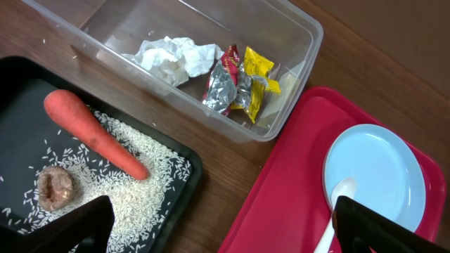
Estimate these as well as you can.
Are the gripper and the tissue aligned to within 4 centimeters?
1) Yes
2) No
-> 2
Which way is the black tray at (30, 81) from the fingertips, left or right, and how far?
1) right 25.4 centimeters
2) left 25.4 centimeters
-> 2
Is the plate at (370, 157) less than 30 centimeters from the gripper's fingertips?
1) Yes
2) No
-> 2
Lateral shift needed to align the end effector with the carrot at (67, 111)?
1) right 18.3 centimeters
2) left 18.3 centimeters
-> 2
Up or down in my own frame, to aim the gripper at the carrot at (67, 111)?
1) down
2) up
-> 1
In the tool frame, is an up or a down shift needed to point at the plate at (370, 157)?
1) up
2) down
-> 2
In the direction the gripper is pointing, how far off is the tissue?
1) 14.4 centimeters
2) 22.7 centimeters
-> 2
